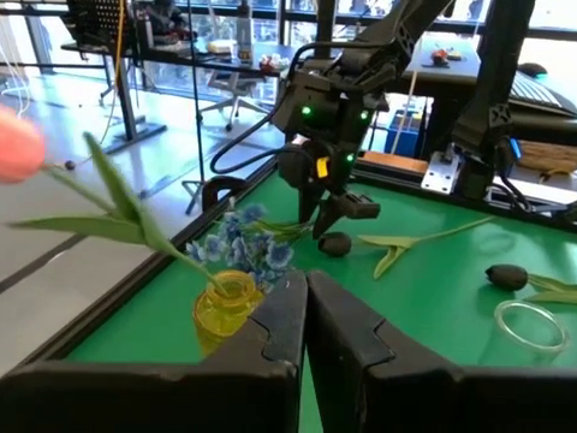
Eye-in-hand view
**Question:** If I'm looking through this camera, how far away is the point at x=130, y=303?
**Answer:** Along the camera's viewing axis, the point at x=130, y=303 is 46 centimeters out.

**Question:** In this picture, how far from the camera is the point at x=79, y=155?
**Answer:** The camera is separated from the point at x=79, y=155 by 270 centimeters.

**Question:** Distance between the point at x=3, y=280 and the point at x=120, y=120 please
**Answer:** The segment joining the point at x=3, y=280 and the point at x=120, y=120 has a length of 196 centimeters.

